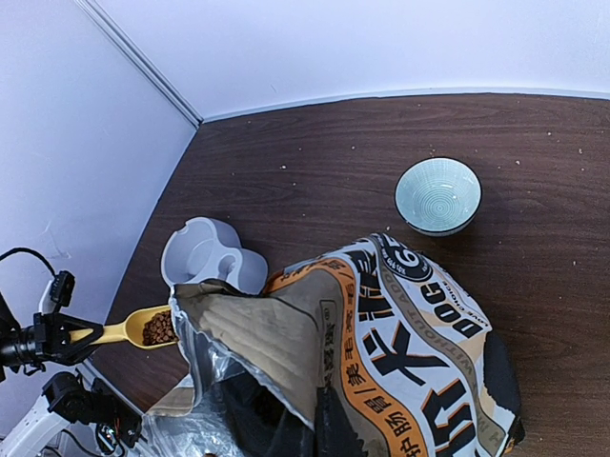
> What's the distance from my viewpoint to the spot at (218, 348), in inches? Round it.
It's roughly 3 inches from the lens.
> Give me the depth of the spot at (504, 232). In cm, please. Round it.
The camera is 37 centimetres from the spot at (504, 232).
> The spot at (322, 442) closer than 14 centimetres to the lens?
Yes
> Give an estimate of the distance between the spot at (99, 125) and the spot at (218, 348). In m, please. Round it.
Best guess: 0.79 metres.
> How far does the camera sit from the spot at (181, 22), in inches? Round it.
Approximately 23 inches.
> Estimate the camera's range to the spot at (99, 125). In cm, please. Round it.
The camera is 65 centimetres from the spot at (99, 125).
